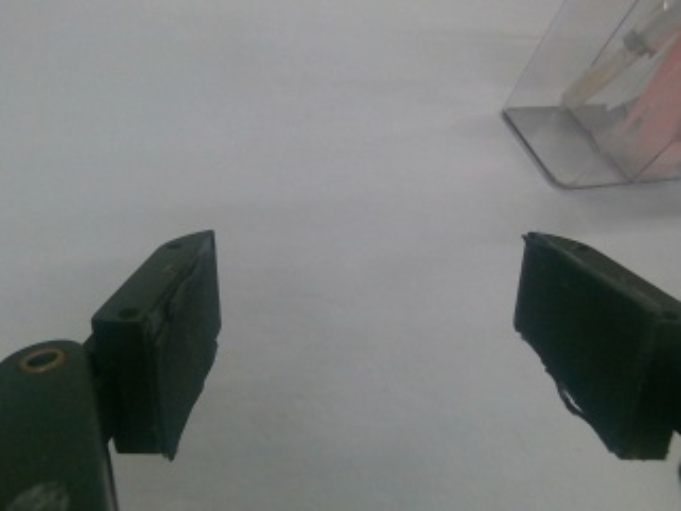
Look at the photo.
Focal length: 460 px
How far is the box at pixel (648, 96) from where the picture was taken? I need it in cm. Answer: The box at pixel (648, 96) sits about 17.5cm away.
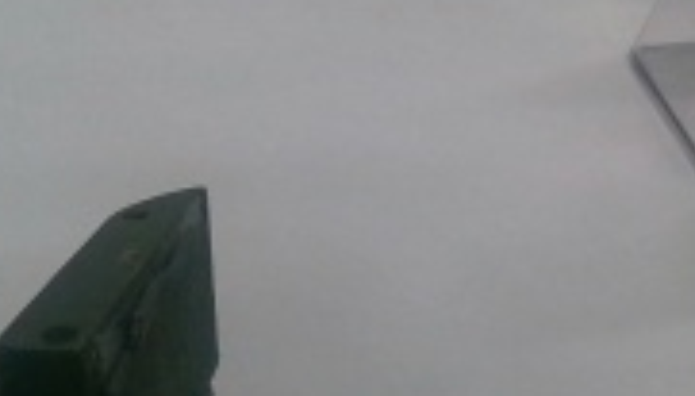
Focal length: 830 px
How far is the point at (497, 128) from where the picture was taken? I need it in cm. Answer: The point at (497, 128) sits about 19.7cm away.
